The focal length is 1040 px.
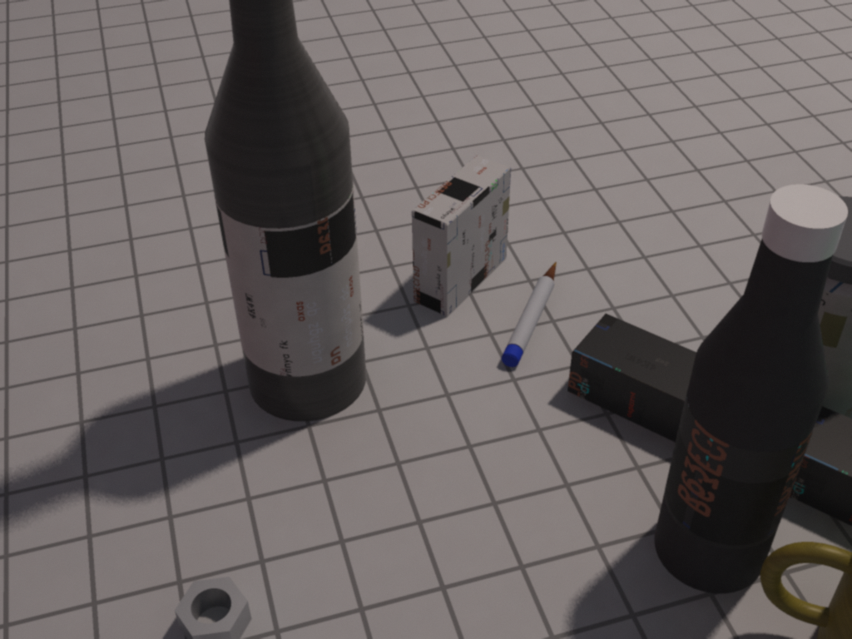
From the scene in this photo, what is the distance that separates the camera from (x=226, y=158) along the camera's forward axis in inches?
20.62

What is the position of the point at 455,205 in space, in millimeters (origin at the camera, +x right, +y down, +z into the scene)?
(19, -74, 675)

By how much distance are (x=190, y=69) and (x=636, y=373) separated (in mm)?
563

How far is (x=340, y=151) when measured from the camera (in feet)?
1.76

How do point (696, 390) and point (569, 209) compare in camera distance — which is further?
point (569, 209)

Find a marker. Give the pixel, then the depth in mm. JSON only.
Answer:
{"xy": [529, 319], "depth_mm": 694}

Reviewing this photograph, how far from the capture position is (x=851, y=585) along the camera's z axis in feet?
1.57

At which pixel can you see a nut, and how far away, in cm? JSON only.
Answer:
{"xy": [210, 598], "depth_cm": 54.2}

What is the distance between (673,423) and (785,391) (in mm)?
169

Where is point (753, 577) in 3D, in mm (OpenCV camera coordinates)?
(173, 137, 550)

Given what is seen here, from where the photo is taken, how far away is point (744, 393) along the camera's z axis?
45.8 centimetres

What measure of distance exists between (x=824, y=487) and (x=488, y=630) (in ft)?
0.67

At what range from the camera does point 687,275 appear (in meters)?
0.74

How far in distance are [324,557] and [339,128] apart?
232 mm

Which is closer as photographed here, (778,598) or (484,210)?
(778,598)

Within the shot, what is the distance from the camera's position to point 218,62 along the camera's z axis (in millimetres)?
983

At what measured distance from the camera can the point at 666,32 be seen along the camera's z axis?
1.02 m

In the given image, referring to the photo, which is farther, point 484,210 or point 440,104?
point 440,104

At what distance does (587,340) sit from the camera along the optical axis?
0.64 m
